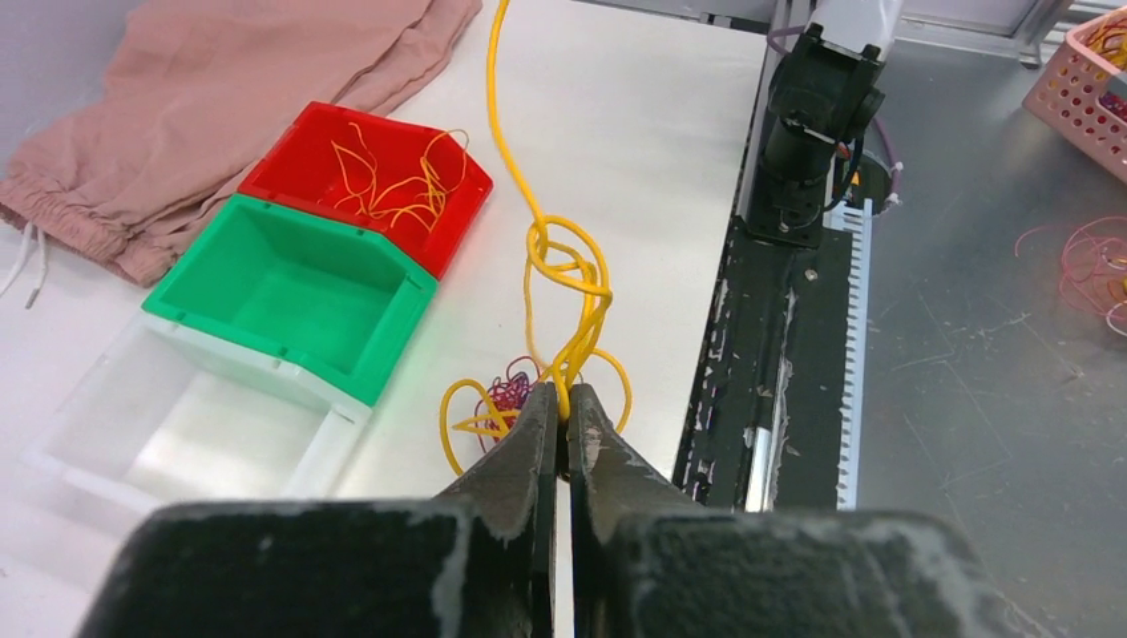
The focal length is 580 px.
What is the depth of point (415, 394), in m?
0.473
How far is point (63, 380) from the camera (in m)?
0.480
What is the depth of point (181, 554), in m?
0.032
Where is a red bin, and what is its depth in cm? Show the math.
Pixel: (459, 223)
Edge pixels: (283, 136), (473, 219)
Size in pixels = √((473 - 283)² + (219 - 136)²) = 207 px
Actual size ≈ 18.3 cm
Distance from the camera = focal length × actual size / size in pixels = 580 × 18.3 / 207 = 51.3 cm
